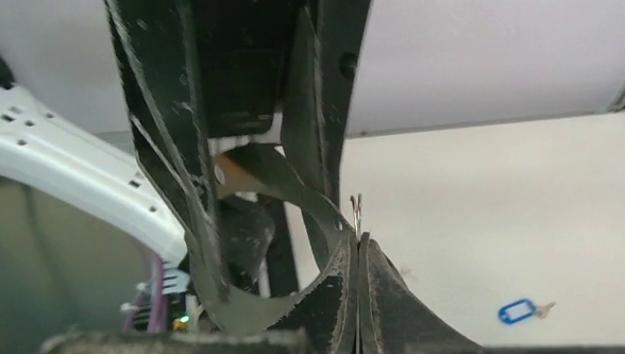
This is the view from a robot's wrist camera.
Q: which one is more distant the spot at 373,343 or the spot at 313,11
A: the spot at 313,11
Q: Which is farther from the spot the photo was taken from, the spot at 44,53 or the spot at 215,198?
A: the spot at 44,53
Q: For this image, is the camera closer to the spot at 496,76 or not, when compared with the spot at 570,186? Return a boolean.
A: false
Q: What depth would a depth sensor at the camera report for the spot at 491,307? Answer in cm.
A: 52.1 centimetres
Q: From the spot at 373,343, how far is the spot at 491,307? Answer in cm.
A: 51.3 centimetres
